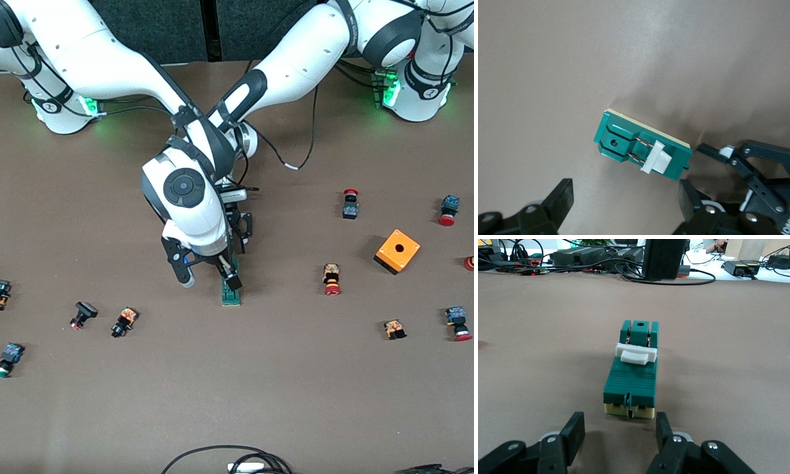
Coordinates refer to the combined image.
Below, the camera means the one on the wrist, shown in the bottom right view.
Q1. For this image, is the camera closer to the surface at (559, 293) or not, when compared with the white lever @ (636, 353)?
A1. nope

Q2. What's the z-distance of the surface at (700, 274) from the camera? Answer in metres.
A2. 0.629

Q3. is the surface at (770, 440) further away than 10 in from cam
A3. nope

